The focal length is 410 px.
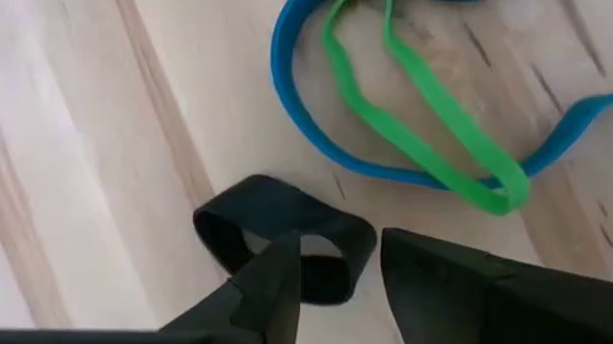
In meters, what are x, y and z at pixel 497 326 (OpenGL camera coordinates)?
(0.026, -0.022, -0.056)

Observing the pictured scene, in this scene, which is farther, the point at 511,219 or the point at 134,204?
the point at 134,204

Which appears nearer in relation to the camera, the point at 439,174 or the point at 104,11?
the point at 439,174

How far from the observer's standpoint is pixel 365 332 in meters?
0.134

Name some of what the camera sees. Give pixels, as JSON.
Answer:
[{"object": "black rubber band", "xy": [257, 228]}]

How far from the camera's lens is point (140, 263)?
0.508 ft

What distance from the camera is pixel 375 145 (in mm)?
124

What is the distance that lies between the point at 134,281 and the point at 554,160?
0.148 meters

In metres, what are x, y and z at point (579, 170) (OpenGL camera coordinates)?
(0.074, 0.000, -0.111)

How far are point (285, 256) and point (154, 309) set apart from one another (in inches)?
3.78

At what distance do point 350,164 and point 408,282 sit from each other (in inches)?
1.62

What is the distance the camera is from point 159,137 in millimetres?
146

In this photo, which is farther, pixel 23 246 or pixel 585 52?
pixel 23 246

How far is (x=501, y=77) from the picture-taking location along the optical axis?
113 millimetres

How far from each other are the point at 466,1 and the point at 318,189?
0.069m

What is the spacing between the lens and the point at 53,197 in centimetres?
16.2

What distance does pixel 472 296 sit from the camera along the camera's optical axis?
0.209 feet

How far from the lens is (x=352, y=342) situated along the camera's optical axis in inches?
5.32
